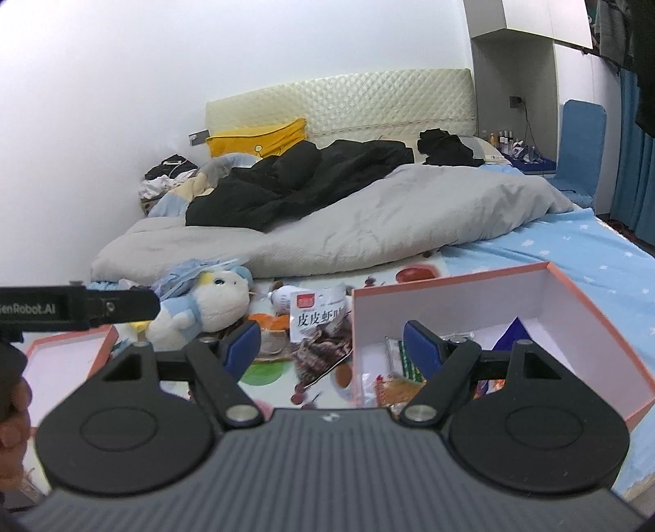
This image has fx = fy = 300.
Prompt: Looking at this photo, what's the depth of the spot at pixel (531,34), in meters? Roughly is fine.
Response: approximately 1.12 meters

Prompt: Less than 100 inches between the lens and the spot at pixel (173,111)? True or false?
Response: true

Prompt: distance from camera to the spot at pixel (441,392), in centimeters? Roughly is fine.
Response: approximately 6 centimeters

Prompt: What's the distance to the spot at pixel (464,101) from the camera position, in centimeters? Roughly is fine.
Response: approximately 173 centimeters

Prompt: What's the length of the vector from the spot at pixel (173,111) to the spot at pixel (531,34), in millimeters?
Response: approximately 2448 millimeters

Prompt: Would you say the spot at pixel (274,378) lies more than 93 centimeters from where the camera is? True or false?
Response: false

